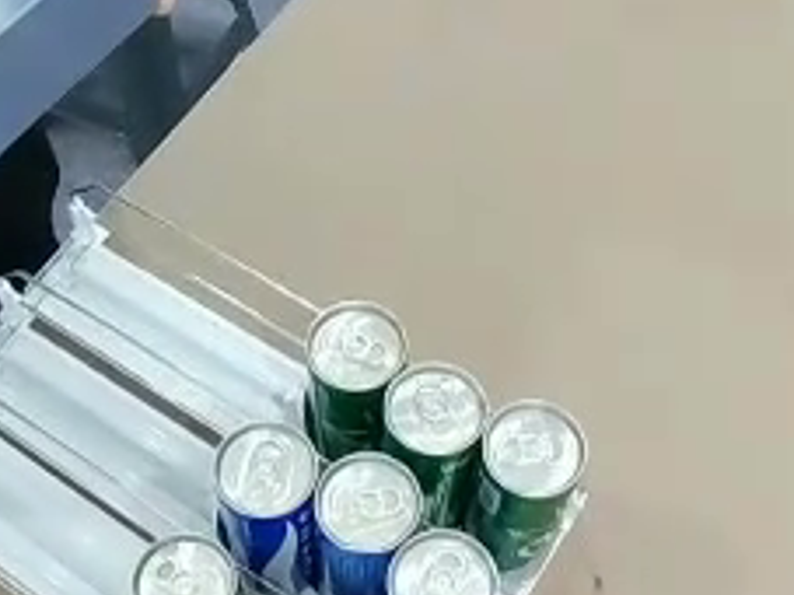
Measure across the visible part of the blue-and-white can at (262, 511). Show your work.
Actual size ~ 4.5 cm
Edges: (218, 511), (313, 511)
Size in the image = 313 - 218 = 95 px
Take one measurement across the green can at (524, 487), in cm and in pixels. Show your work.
Actual size ~ 4.6 cm
Edges: (479, 479), (572, 497)
Size in the image = sqrt((572 - 479)**2 + (497 - 479)**2) = 95 px
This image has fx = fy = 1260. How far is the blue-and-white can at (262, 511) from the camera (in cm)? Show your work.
Depth = focal length * actual size / size in the image = 1260 * 4.5 / 95 = 59.7 cm
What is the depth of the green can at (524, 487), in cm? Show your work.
Depth = focal length * actual size / size in the image = 1260 * 4.6 / 95 = 61.0 cm
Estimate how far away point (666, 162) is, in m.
0.846
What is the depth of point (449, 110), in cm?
88.0
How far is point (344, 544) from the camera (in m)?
0.582
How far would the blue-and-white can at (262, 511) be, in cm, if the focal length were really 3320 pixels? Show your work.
Depth = focal length * actual size / size in the image = 3320 * 4.5 / 95 = 157.3 cm
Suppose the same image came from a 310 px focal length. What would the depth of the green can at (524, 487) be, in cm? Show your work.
Depth = focal length * actual size / size in the image = 310 * 4.6 / 95 = 15.0 cm
